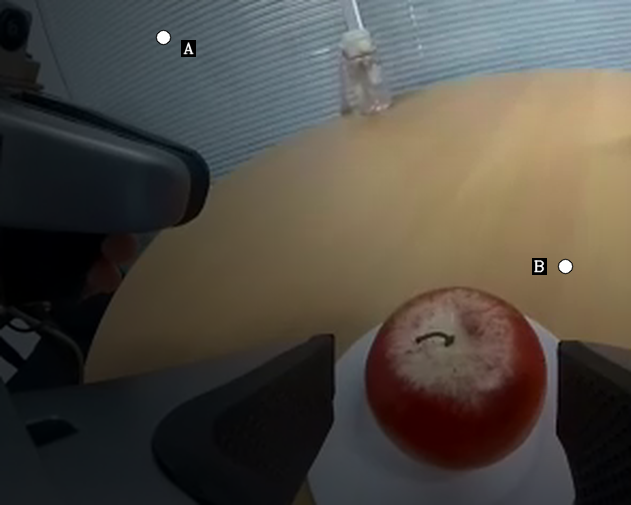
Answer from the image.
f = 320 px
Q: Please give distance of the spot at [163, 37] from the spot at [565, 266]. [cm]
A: Close to 117cm.
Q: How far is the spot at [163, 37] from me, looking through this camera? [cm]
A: 89cm.
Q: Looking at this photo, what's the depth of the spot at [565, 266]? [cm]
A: I'd say 19cm.
